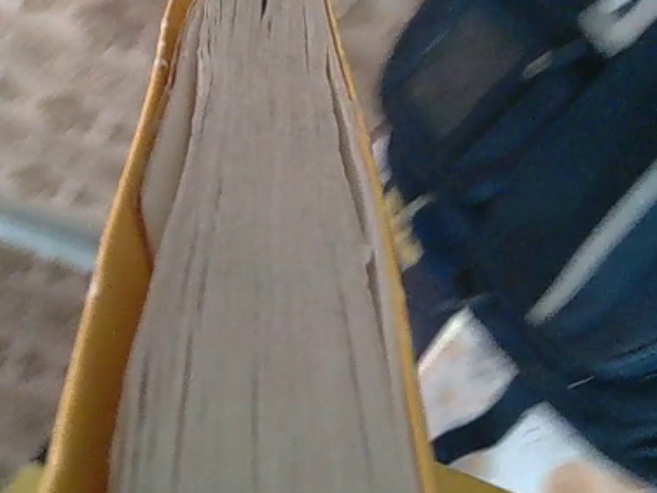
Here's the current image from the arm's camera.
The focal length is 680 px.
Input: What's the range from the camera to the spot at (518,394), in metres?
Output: The spot at (518,394) sits about 0.464 m away.
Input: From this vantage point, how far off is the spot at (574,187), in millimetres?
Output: That's 400 mm.
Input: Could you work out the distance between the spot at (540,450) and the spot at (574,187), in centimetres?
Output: That's roughly 16.2 cm.
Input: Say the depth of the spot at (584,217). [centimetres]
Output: That's 38.3 cm.
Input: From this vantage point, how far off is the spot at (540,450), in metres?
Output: Approximately 0.439 m.
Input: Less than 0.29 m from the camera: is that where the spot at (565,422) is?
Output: No
